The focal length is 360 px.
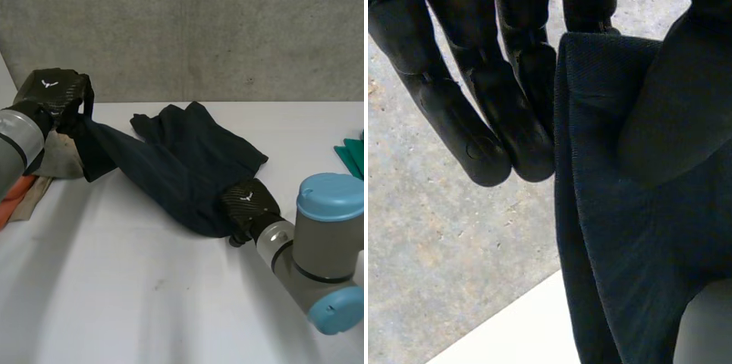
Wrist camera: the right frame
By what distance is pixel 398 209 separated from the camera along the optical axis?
561mm

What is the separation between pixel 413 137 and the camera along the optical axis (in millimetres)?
560

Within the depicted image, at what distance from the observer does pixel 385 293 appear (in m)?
0.564

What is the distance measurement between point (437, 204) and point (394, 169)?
3.24 inches

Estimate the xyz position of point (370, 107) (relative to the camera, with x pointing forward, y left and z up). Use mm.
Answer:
(540, 261, 108)

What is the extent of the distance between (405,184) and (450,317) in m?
0.227

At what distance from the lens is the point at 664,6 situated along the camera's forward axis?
2.235 feet

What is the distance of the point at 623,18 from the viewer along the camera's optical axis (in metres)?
0.654

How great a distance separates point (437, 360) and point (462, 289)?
0.114m

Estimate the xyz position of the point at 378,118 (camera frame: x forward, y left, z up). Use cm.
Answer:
(54.5, 25.2, 9.3)

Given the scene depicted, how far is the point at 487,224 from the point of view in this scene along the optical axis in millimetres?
602

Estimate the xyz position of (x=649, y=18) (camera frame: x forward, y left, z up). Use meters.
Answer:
(0.671, -0.190, 0.312)

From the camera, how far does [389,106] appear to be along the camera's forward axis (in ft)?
1.795

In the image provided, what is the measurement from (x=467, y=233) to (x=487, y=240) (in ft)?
0.115

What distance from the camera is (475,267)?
60.0 centimetres

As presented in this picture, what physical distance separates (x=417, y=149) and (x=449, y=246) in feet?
0.526

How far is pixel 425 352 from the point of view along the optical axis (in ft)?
1.913

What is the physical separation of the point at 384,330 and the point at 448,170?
0.267 m
